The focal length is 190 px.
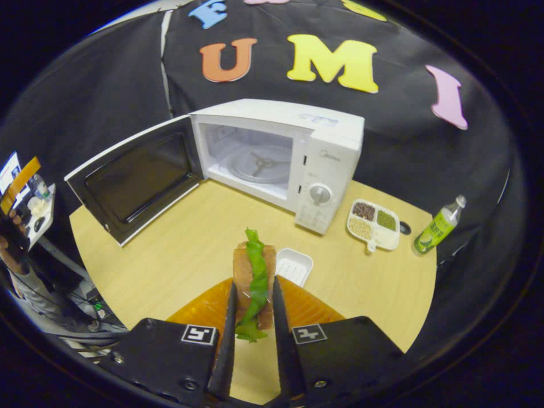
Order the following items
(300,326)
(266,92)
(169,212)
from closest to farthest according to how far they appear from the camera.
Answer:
(300,326), (169,212), (266,92)

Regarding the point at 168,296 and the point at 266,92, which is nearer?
the point at 168,296

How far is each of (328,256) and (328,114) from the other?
0.39 metres

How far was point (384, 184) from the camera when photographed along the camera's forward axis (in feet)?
2.08

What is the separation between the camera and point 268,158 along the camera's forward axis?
58.4 cm

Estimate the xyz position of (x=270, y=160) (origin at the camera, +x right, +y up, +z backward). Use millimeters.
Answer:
(-2, 159, -574)

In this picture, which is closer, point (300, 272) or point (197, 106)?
point (300, 272)

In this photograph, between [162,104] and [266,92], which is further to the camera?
[162,104]

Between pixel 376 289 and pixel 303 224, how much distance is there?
24.7cm

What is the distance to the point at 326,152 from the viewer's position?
0.874 ft

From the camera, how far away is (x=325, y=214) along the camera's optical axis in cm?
36.5

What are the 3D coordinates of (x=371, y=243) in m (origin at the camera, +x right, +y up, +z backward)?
(0.241, -0.103, -0.379)

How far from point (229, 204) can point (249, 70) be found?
0.64 meters

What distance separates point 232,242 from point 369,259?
321 millimetres

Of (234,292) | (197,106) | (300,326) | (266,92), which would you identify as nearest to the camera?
(300,326)

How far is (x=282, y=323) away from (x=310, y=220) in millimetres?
333

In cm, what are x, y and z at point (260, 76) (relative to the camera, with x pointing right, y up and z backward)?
(-2.2, 58.6, -56.0)

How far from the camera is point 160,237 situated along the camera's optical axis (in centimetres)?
37.6

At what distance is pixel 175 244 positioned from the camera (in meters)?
0.37

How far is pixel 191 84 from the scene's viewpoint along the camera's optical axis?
662mm

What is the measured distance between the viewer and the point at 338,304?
284 millimetres

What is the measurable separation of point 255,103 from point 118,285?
663mm

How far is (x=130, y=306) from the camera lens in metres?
0.23
